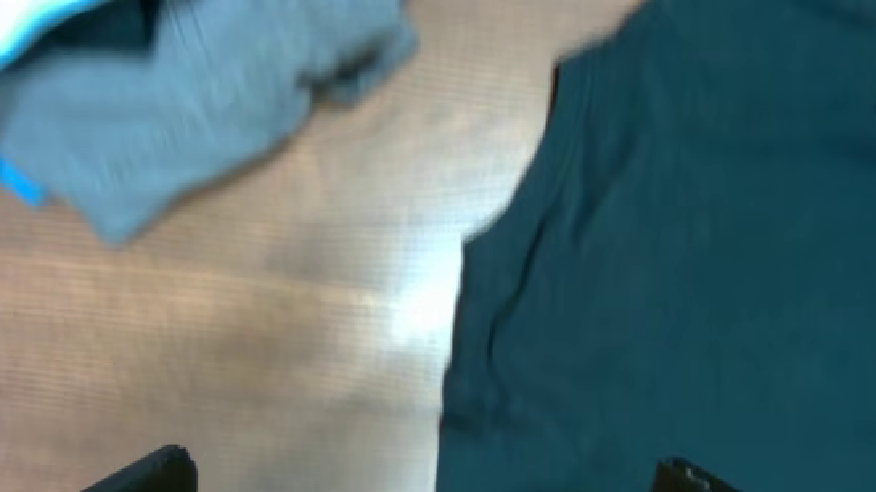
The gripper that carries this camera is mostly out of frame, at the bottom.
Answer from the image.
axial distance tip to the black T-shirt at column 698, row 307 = 24.2 centimeters
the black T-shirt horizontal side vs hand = Right
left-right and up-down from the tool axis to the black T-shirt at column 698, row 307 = 18.5 centimeters right and 9.4 centimeters down
